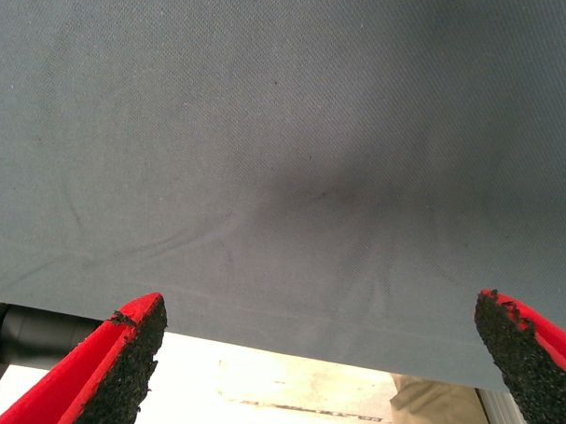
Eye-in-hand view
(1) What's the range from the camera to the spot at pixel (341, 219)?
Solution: 17.2 centimeters
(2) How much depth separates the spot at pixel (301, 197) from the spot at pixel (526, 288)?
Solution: 2.5 centimeters
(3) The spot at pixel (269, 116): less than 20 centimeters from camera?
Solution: yes
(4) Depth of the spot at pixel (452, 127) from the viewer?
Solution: 13.8 centimeters
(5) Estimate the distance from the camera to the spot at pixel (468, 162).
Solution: 14.7 centimeters
